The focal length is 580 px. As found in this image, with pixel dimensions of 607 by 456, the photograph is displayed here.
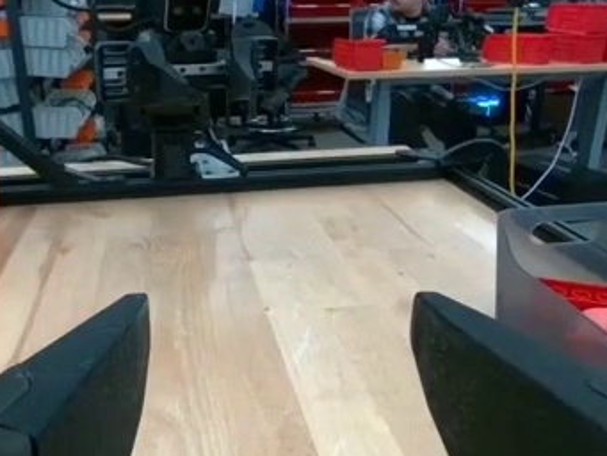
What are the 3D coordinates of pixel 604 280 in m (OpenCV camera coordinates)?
(0.234, 0.041, 0.490)

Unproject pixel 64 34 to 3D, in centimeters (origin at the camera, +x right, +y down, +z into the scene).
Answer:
(-122.3, -99.2, 281.0)

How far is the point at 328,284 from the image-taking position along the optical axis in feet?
1.688

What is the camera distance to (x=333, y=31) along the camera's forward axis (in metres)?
3.778

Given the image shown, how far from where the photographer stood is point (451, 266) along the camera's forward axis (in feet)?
1.825

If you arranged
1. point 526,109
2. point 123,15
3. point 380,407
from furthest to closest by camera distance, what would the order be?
point 526,109
point 123,15
point 380,407

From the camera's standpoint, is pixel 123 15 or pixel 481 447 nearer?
pixel 481 447

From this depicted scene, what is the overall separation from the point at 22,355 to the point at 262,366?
0.569 feet

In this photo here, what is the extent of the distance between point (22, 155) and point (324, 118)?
3400mm

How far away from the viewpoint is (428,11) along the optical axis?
2672mm

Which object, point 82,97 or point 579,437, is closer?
point 579,437

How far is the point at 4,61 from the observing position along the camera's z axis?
8.996 feet

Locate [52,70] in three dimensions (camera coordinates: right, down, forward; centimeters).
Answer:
(-130.2, -81.8, 283.8)

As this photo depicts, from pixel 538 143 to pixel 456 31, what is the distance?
109.3cm

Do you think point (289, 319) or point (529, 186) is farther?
point (529, 186)

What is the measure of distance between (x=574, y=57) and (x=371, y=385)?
263.8cm

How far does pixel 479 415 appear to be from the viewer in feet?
0.286

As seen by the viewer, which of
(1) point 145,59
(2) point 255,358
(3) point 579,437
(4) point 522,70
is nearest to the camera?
(3) point 579,437

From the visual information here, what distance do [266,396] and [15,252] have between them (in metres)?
0.335

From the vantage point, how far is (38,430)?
0.057 m

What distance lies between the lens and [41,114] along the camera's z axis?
283.9 centimetres

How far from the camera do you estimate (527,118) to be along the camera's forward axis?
3.376 metres

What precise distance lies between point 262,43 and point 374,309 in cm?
27.6
